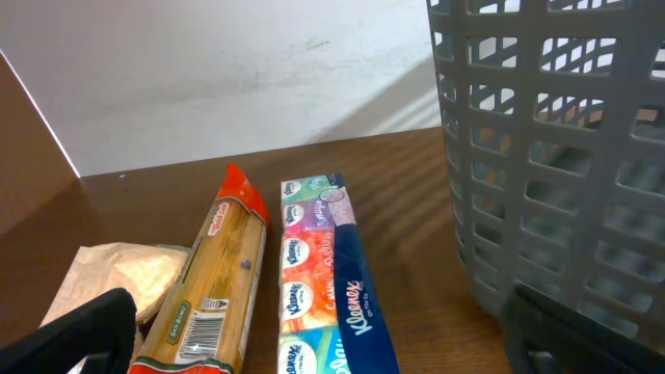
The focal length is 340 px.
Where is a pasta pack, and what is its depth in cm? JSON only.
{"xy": [194, 343], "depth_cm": 24.4}
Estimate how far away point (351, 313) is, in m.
0.231
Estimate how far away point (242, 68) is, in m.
0.562
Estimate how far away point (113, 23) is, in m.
0.529
